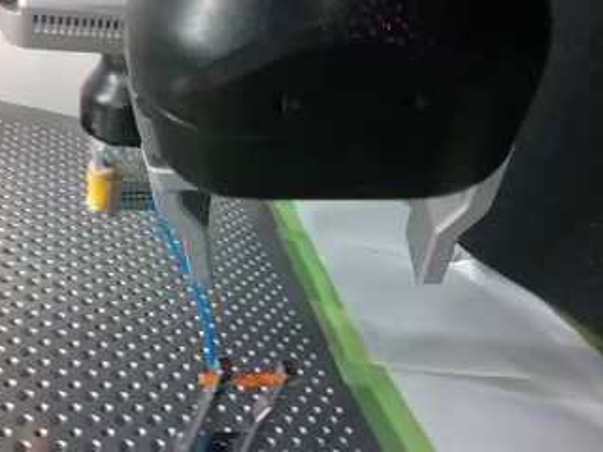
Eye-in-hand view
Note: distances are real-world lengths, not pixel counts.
So how far is point <564, 100> from point <590, 125>?
4.7 centimeters
Between point <309, 266> and point <564, 100>, which is nearer the lens?
point <309, 266>
Can you tell me which is farther away, point <298, 405> or point <590, 125>?
point <590, 125>
